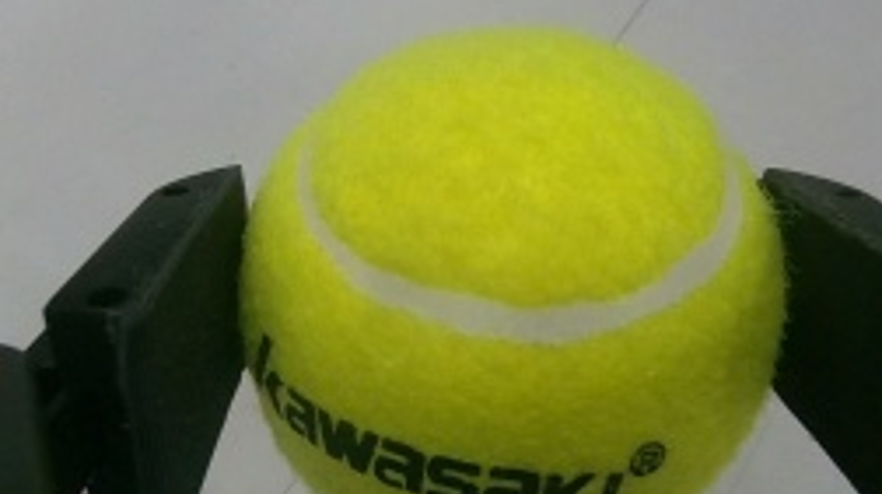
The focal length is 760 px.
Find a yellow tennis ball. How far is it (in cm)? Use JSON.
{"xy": [516, 296], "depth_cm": 8.0}
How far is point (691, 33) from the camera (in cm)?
22.7
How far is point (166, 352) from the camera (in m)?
0.08
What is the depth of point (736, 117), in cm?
22.0
